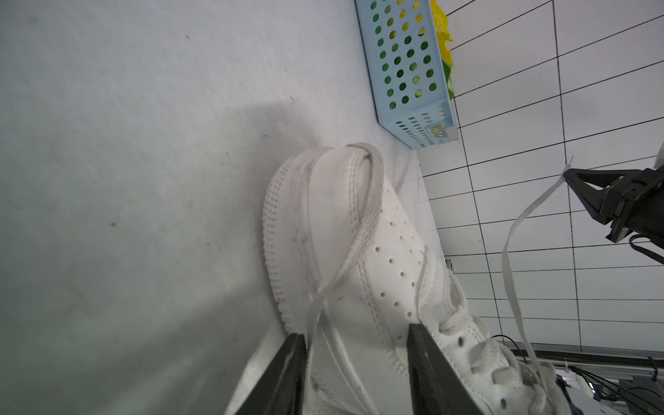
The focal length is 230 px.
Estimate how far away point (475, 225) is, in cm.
56.1
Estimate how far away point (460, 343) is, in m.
0.116
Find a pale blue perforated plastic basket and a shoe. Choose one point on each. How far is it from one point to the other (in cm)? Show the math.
Pale blue perforated plastic basket: pixel (406, 72), depth ≈ 26.0 cm
Shoe: pixel (347, 251), depth ≈ 8.9 cm
Offset in the image plane ≈ 17.2 cm
Depth offset = 26.0 − 8.9 = 17.1 cm
Total distance = √(offset in the image plane² + depth offset²) = √(17.2² + 17.1²) = 24.3 cm
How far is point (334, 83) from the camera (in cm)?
19.8
